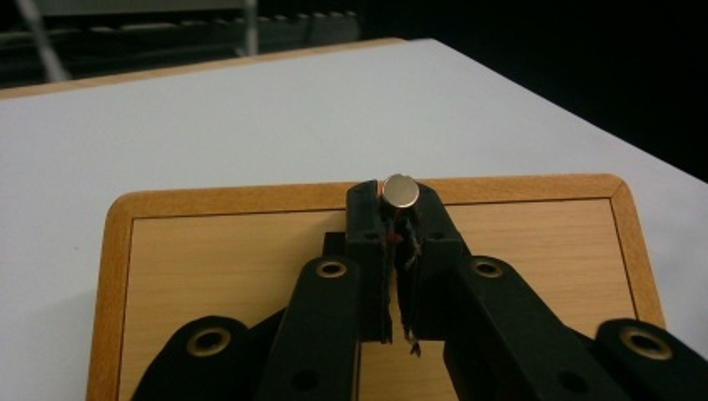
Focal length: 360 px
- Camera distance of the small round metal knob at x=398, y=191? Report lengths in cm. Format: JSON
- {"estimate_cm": 8.6}
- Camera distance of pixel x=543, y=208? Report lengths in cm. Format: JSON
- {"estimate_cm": 11.2}
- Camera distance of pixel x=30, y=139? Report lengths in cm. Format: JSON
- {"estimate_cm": 24.0}
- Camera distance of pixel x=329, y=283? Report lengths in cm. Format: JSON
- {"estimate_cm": 6.6}
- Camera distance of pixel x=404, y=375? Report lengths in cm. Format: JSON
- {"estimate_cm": 9.6}
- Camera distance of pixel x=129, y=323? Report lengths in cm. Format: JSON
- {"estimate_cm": 9.8}
